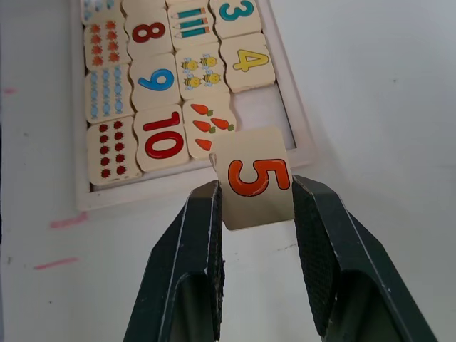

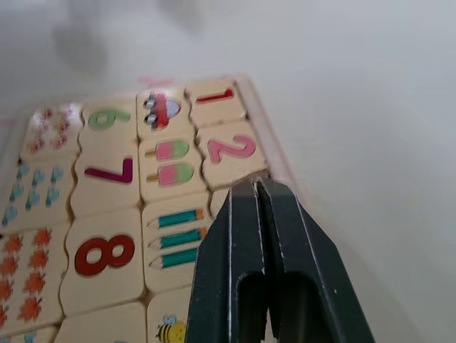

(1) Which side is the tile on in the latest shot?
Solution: left
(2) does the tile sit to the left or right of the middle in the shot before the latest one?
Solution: left
